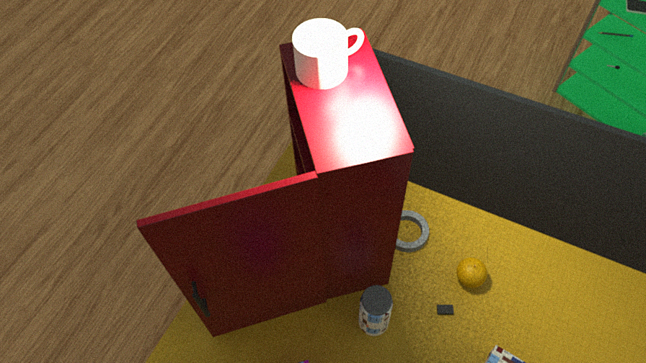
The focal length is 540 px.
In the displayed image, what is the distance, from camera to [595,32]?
217.7 centimetres

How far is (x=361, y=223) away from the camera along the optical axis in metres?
1.010

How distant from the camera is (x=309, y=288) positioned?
1187mm

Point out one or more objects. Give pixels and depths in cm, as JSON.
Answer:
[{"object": "jar", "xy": [375, 310], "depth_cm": 112.3}, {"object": "mug", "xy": [323, 43], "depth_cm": 95.4}, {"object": "block", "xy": [445, 310], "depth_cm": 126.3}]

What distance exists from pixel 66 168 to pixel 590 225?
2.040 m

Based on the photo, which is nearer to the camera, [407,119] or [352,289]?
[352,289]

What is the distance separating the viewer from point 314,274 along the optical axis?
3.718 ft

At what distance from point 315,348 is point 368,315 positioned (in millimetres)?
182

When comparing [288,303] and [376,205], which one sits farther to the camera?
[288,303]

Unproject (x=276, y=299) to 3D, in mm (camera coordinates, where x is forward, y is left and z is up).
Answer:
(1180, 102, -258)

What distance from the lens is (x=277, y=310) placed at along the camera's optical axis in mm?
1235

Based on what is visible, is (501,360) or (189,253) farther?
(501,360)

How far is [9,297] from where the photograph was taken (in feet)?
6.577

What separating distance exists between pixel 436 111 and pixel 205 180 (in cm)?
109.5

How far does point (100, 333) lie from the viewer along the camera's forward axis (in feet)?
6.306

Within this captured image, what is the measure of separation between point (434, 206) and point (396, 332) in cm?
35.7

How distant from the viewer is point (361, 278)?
1.239 meters

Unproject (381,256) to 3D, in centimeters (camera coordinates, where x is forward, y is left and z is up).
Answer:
(116.3, -12.5, -16.3)
